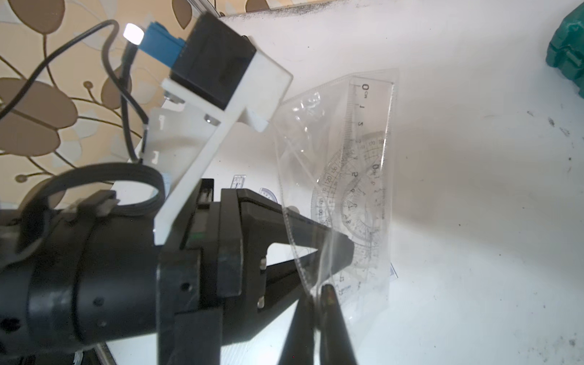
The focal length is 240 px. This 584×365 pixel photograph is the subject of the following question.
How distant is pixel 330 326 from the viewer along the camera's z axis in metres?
0.077

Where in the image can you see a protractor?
(353, 197)

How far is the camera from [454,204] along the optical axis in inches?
9.65

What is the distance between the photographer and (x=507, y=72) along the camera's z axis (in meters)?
0.256

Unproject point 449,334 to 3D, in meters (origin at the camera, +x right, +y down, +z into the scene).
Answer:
(0.144, 0.127, 0.217)

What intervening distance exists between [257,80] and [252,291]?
0.343 feet

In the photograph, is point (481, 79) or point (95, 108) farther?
point (95, 108)

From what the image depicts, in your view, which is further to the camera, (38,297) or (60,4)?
(60,4)

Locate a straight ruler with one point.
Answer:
[370, 111]

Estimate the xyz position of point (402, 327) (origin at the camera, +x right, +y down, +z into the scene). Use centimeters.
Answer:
(10.9, 13.1, 23.7)

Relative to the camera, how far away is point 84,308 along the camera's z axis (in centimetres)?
11.9

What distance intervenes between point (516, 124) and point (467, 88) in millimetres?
68

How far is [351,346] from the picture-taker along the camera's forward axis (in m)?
0.071

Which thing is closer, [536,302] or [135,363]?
[536,302]

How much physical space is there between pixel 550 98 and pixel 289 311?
36.1 cm

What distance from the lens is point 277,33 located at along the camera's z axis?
52.5 cm

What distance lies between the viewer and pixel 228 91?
4.82 inches

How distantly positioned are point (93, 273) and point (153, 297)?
0.095 feet

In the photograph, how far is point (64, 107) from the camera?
60.2cm
